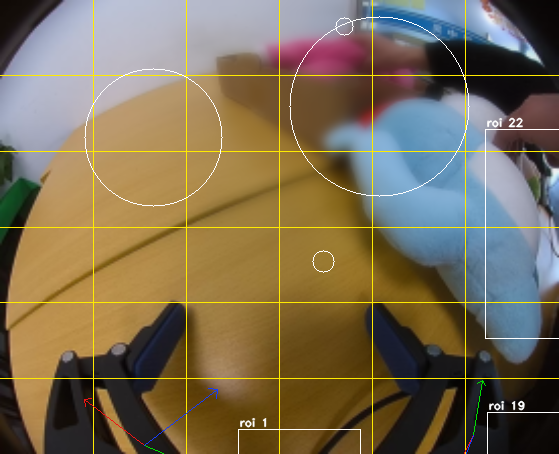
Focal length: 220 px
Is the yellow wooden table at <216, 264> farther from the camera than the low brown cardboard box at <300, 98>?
No.
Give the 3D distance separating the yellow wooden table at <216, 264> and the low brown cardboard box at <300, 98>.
Around 0.174 m.
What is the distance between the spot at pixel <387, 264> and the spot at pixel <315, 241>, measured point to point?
Around 0.056 m.
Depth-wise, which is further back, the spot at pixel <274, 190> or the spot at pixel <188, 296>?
The spot at pixel <274, 190>.
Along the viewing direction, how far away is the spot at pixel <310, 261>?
Around 0.142 m.
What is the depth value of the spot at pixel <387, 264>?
Around 0.139 m.
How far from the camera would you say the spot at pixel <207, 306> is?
Around 0.123 m.
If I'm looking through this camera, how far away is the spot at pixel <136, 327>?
Around 0.111 m.
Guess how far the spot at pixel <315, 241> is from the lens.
Around 0.151 m.
